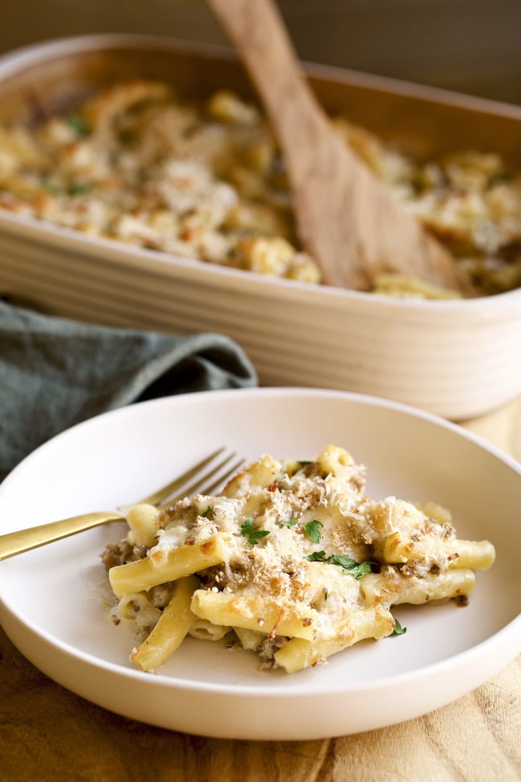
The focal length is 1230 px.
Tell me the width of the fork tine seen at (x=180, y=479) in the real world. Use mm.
3 millimetres
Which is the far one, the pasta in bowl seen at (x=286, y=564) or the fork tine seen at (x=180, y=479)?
the fork tine
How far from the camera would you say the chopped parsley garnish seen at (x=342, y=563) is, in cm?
44.0 centimetres
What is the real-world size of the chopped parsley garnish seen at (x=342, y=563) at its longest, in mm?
23 millimetres
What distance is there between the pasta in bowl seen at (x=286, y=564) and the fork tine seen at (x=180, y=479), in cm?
9.7 centimetres
